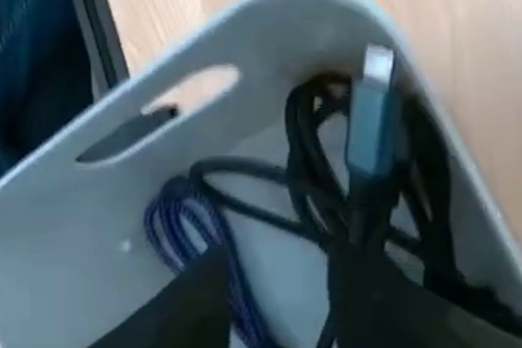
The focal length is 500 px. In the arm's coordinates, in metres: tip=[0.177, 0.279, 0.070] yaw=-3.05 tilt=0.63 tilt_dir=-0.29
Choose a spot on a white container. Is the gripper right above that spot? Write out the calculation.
White container: at (70, 268)
Going straight down, the gripper lands at: (376, 210)
Error right in the image ≈ -0.084 m
Error up in the image ≈ -0.020 m
Image right, in the arm's axes = (cos(yaw), sin(yaw)) = (cos(-3.05), sin(-3.05)) = (-0.996, -0.091)
Image up, in the arm's axes = (-sin(yaw), cos(yaw)) = (0.091, -0.996)
Move = error right * image right + error up * image up = -0.084 * (-0.996, -0.091) + (-0.020) * (0.091, -0.996) = (0.082, 0.028) m
Target = tip + move = (0.177, 0.279) + (0.082, 0.028) = (0.259, 0.307) m
Distance to move = sqrt(0.082^2 + 0.028^2) = 0.087 m
Lined up (within 0.02 m)? 0.087 >= 0.02, so no
